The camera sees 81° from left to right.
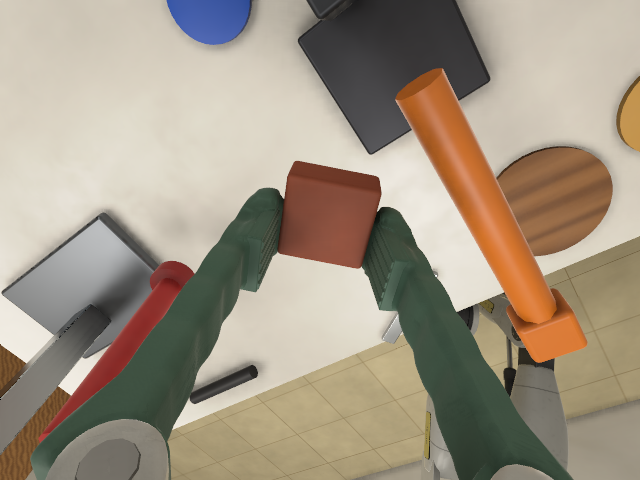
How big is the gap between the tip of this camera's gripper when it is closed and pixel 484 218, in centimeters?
7.7

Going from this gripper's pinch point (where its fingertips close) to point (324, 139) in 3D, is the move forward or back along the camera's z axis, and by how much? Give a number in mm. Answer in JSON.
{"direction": "forward", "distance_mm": 132}

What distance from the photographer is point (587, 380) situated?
5.421 ft

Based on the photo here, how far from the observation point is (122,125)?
318 millimetres

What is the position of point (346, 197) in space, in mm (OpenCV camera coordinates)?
(11, -18, 156)

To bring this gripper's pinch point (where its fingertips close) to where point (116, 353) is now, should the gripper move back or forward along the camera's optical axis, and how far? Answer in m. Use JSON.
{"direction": "forward", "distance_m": 0.063}

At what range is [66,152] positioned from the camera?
335mm

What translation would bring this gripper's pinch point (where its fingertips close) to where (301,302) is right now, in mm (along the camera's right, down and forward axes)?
(-22, 71, 220)

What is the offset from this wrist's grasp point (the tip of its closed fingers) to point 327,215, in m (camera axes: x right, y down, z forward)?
(0.001, -0.006, -0.016)

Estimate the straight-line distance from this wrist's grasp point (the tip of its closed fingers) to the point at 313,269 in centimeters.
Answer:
20.1

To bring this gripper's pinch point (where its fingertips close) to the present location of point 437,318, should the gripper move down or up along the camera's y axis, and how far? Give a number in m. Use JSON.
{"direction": "down", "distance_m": 0.029}

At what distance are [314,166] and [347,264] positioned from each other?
0.153ft

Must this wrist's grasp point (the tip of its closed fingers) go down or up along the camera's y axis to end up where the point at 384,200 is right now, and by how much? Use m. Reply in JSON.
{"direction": "up", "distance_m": 0.030}

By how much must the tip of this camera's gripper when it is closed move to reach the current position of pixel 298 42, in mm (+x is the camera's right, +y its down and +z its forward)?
(-17, -134, 86)

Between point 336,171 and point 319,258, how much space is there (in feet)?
0.131

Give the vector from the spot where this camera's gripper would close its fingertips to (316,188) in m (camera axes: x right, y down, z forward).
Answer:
(-0.003, -0.017, -0.021)

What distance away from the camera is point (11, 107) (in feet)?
1.046

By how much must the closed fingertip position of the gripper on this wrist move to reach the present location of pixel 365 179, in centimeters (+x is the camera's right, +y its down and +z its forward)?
(1.8, -2.2, -1.4)

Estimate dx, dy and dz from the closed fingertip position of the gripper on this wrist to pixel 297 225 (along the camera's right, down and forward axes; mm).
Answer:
(-12, -2, -12)

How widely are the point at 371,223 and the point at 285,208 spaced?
3.8 centimetres
